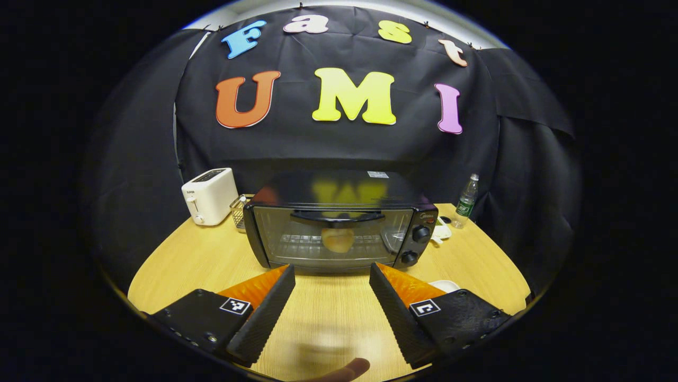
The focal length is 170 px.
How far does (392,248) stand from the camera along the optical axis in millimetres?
280

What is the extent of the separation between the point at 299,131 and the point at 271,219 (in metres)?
0.458

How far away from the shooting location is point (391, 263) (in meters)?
0.298

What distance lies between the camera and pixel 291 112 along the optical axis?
55.3 centimetres

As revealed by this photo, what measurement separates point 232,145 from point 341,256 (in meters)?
0.618

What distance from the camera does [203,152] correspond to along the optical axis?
21.71 inches

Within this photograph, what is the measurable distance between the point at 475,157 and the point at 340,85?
75.5 cm

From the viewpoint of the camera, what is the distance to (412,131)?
0.600 m

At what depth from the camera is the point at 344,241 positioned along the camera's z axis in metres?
0.272

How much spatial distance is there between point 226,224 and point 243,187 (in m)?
0.235

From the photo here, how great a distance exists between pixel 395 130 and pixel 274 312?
2.276ft

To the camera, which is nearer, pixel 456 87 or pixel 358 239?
pixel 358 239

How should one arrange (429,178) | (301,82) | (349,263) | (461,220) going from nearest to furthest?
(349,263)
(461,220)
(301,82)
(429,178)

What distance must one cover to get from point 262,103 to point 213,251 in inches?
23.78

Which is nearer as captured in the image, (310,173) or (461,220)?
(310,173)

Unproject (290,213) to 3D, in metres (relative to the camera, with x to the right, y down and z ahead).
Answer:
(-0.068, 0.032, 0.236)

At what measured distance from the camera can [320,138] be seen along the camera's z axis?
0.594m

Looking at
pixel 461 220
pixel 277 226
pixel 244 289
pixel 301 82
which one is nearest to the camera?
pixel 244 289

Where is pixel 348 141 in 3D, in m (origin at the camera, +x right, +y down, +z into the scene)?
(0.040, -0.223, 0.604)

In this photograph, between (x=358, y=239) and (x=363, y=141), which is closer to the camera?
(x=358, y=239)

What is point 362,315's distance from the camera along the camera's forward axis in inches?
8.72

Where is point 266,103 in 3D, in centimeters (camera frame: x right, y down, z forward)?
(-27.7, -39.8, 52.9)

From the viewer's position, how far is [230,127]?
53.6 cm
